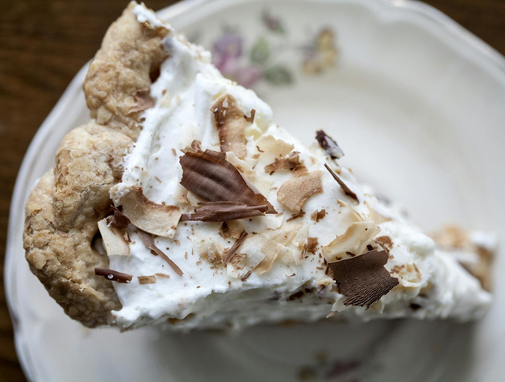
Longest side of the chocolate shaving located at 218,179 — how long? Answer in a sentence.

In the real world, the longest dimension of the chocolate shaving located at 218,179 is about 3.0 centimetres.

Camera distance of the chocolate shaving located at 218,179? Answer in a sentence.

Along the camera's viewing axis, the chocolate shaving located at 218,179 is 16.2 centimetres out.

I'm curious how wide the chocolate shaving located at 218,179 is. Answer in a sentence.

Edge to edge, the chocolate shaving located at 218,179 spans 1.3 centimetres.

